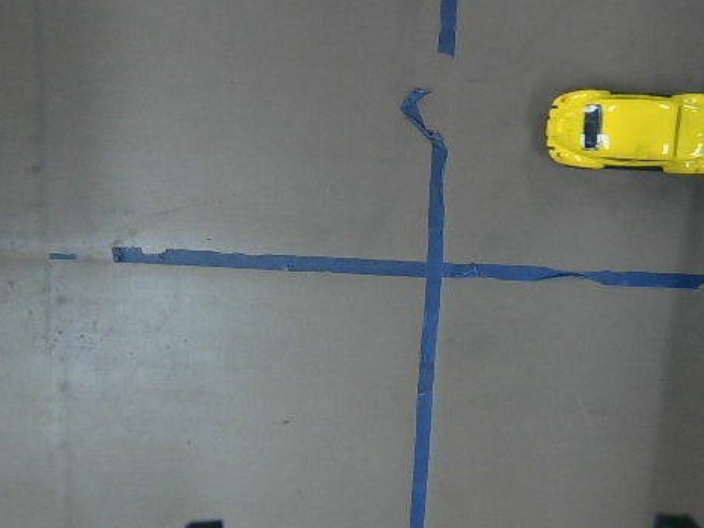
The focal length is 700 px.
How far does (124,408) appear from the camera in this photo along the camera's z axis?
0.481 m

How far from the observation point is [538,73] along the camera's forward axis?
16.88 inches

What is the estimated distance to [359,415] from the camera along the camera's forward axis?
47.2 centimetres

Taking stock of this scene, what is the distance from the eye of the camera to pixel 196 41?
1.436ft

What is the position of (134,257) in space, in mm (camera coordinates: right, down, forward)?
(-141, -4, 463)

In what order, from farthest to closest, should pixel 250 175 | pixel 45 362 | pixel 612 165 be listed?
pixel 45 362 > pixel 250 175 > pixel 612 165

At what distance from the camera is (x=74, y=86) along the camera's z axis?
0.447 m

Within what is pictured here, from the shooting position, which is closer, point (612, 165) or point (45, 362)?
point (612, 165)

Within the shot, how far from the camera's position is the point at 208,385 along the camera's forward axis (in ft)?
1.557

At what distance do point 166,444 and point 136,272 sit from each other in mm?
120

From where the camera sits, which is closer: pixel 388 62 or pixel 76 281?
pixel 388 62

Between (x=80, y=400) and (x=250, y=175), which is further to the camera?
(x=80, y=400)

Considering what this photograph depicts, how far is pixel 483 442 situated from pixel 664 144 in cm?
22.5

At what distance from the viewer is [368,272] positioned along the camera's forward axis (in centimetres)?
45.5

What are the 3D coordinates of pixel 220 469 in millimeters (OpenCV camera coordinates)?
(-90, 142, 484)

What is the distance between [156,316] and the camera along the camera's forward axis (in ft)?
1.537

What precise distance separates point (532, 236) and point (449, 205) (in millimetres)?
57

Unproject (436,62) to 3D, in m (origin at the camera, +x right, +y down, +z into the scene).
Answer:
(0.052, -0.124, 0.431)

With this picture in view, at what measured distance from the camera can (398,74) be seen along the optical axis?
43.3 centimetres

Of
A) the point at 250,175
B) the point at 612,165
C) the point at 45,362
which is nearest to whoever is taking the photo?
the point at 612,165

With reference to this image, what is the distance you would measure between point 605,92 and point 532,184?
0.070 m

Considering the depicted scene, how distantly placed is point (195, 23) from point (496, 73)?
7.41 inches

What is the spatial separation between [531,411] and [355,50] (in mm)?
262
